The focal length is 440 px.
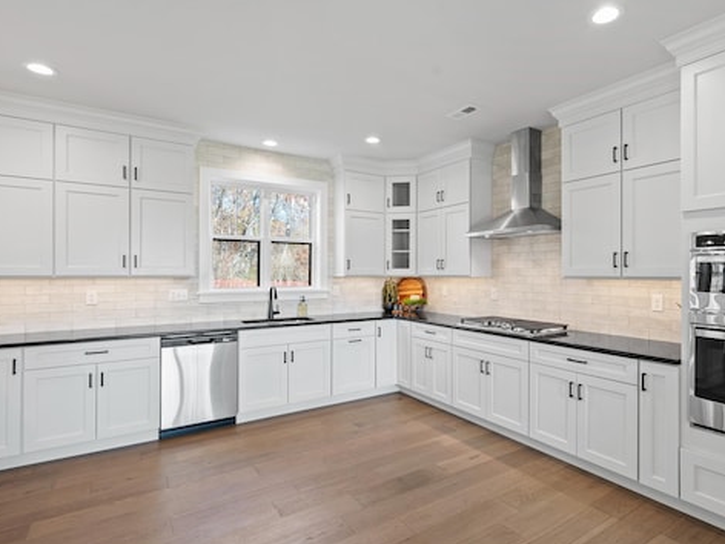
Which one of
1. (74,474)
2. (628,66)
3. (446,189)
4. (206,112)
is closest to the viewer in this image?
(628,66)

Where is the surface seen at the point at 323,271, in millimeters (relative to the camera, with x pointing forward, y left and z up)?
(5271, 437, 10)

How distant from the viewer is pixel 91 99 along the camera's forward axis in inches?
144

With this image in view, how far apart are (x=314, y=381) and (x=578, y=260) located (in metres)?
2.78

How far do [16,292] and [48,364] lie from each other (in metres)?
0.84

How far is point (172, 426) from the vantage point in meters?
3.91

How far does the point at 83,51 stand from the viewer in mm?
2879

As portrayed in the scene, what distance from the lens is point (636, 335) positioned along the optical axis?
317 cm

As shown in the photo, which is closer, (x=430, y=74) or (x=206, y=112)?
(x=430, y=74)

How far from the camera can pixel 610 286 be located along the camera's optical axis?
133 inches

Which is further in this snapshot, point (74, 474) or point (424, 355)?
point (424, 355)

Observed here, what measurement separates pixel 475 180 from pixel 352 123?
1.40 metres

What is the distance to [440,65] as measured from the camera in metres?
2.84

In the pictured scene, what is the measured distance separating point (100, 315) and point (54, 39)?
90.8 inches

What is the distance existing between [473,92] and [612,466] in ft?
9.18

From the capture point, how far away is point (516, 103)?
11.2 feet

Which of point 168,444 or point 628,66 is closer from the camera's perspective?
point 628,66

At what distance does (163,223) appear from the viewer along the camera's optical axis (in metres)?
4.20

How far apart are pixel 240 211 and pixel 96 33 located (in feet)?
7.80

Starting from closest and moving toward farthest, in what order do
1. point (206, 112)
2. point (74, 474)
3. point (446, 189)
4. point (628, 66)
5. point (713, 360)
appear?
point (713, 360)
point (628, 66)
point (74, 474)
point (206, 112)
point (446, 189)

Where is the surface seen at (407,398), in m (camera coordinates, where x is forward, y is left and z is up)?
(4.84, -0.53, -1.41)

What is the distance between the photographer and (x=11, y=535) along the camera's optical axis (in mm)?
2545

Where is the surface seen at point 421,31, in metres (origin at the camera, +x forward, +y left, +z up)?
(2.45, -0.34, 1.35)
